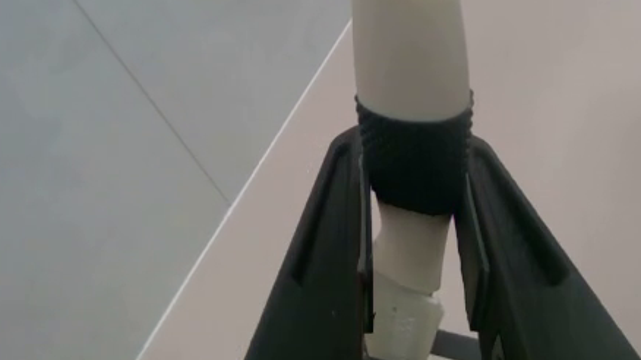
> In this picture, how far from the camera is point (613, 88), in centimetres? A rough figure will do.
52
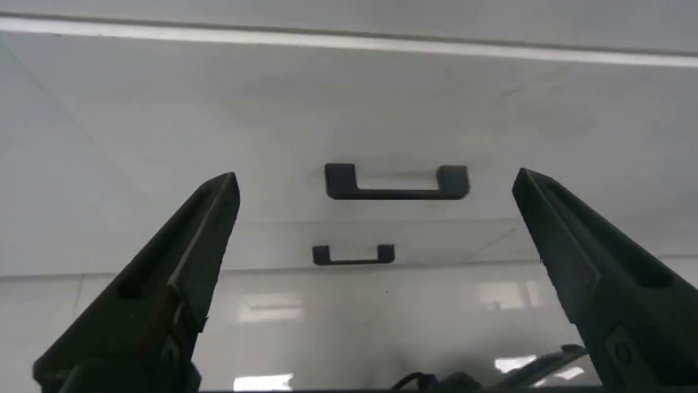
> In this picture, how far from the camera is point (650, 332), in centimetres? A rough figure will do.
7
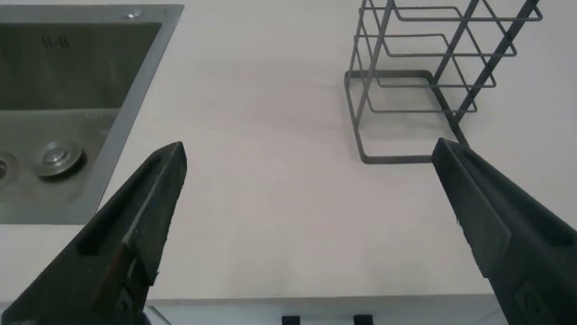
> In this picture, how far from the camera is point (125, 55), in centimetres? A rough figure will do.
56
